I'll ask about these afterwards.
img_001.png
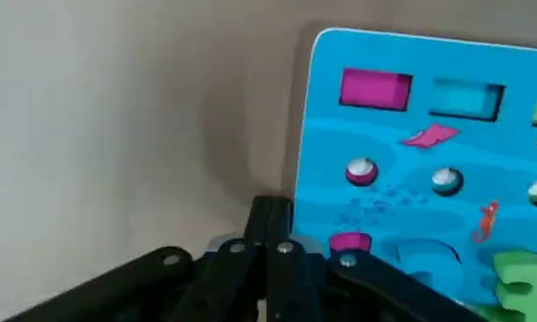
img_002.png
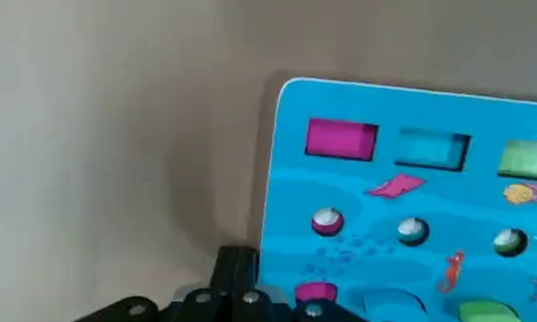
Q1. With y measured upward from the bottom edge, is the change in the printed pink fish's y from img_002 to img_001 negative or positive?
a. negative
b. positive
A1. b

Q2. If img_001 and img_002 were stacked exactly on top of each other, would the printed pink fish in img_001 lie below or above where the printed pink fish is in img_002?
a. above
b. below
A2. a

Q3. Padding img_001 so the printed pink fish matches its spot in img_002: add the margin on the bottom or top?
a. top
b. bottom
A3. a

